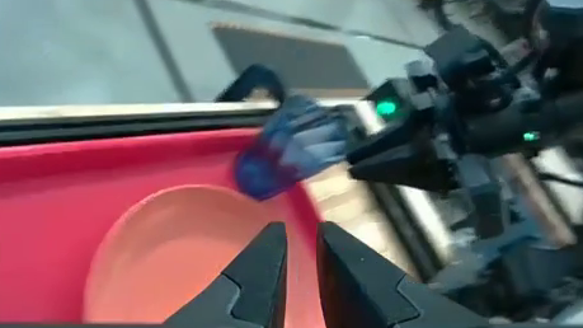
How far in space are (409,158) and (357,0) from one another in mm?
4315

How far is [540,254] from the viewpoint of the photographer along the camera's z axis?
0.57 meters

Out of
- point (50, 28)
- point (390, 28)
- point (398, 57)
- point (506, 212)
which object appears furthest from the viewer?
point (390, 28)

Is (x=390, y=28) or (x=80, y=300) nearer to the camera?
(x=80, y=300)

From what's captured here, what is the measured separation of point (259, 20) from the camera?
2.63 m

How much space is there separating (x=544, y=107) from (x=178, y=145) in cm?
33.3

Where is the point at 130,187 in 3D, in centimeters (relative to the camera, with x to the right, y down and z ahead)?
(-15.6, 2.3, 38.8)

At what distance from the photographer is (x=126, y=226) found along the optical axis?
329 millimetres

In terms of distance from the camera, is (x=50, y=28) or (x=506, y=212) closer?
(x=506, y=212)

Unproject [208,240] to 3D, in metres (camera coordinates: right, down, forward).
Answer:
(-0.084, 0.077, 0.410)

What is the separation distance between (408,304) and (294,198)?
18.76 inches

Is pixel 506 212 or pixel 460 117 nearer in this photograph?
pixel 506 212

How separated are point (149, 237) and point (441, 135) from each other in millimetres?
262

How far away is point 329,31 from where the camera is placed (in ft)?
10.92

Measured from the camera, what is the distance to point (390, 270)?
0.08 metres

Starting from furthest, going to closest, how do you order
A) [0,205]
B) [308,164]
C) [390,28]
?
[390,28] → [308,164] → [0,205]

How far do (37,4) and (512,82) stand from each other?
1.74m

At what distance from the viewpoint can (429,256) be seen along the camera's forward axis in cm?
68.6

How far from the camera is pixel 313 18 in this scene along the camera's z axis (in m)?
3.23

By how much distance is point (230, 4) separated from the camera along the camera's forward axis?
2484mm

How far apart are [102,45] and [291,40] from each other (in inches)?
56.62

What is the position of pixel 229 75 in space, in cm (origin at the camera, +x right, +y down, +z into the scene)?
(-32.2, -45.2, 210.3)

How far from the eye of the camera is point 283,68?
252.3 cm
